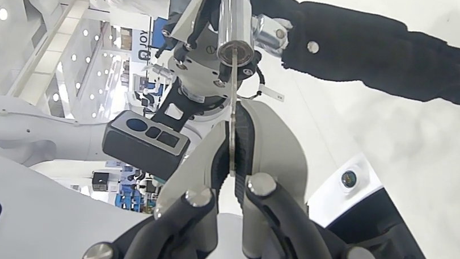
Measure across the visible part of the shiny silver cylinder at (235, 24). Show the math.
Physical span ≈ 1.8 cm
Endpoints: (219, 23), (251, 25)
Span in pixels = √((251 − 219)² + (25 − 23)²) = 32 px
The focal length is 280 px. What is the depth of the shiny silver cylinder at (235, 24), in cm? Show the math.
Distance from the camera = focal length × physical span / span in pixels = 280 × 1.8 / 32 = 15.8 cm
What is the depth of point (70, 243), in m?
0.362
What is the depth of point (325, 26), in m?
0.189
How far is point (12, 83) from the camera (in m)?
4.691
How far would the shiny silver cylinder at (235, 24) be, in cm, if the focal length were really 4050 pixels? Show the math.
Distance from the camera = focal length × physical span / span in pixels = 4050 × 1.8 / 32 = 227.8 cm
